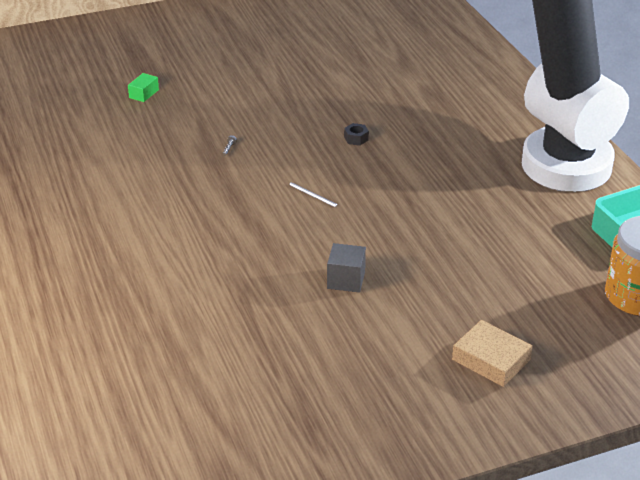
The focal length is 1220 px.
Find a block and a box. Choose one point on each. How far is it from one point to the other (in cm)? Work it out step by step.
Block: pixel (346, 267), depth ≈ 151.2 cm
Box: pixel (492, 352), depth ≈ 141.2 cm
Difference in the image plane ≈ 19.2 cm
Depth difference = 151.2 - 141.2 = 10.0 cm
Distance = sqrt(difference in the image plane^2 + depth difference^2) = sqrt(19.2^2 + 10.0^2) = 21.6 cm
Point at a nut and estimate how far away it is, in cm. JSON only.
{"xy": [356, 134], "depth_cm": 179.0}
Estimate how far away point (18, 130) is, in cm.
183.1
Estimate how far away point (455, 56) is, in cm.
200.6
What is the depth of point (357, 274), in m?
1.515
